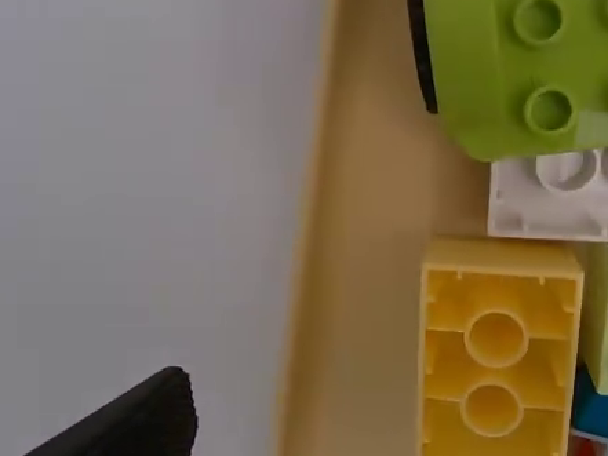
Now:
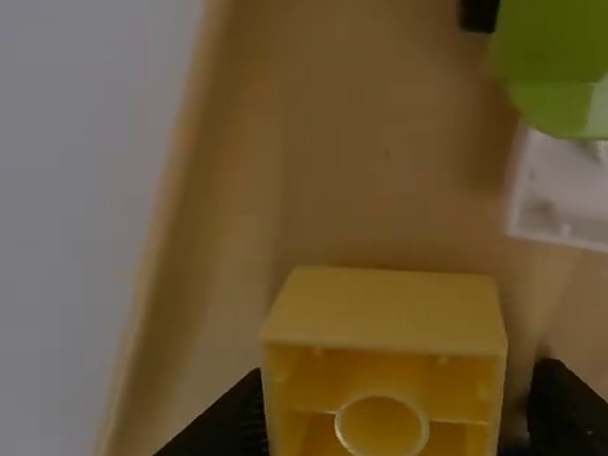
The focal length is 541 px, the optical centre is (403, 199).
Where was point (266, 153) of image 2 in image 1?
[357, 202]
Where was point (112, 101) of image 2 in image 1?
[259, 191]
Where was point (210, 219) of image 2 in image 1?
[328, 255]
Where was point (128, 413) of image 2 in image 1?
[290, 415]
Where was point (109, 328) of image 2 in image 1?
[270, 350]
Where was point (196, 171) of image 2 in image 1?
[315, 224]
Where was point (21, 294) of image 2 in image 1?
[210, 336]
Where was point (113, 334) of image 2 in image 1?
[273, 353]
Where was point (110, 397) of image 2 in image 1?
[276, 404]
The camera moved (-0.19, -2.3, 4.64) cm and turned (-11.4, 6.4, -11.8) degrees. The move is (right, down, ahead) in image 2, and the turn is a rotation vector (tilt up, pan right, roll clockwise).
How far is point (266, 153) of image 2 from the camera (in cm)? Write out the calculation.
Same point in image 1: (357, 202)
Lens distortion: small
With the camera's turn undone = (357, 202) rotated by (11.4, -6.4, 11.8) degrees = (306, 77)
Parallax in y = 77 - 153 = -76 px
Pixels from centre = 77 - 199 = -122 px
Depth = (focal length * move down - pixels from centre * move ahead) / parallax = (541 * (-2.3) - (-122) * 4.64) / (-76) = (-1244.3 - (-566.08)) / (-76) = -678.22 / (-76) = 8.9 cm
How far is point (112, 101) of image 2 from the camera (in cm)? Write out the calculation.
Same point in image 1: (259, 191)
Lens distortion: small
With the camera's turn undone = (259, 191) rotated by (11.4, -6.4, 11.8) degrees = (204, 42)
Parallax in x = 204 - 112 = 92 px
Pixels from centre = 204 - 403 = -199 px
Depth = (focal length * move right - pixels from centre * move ahead) / parallax = (541 * (-0.19) - (-199) * 4.64) / 92 = (-102.79 - (-923.36)) / 92 = 820.57 / 92 = 8.9 cm
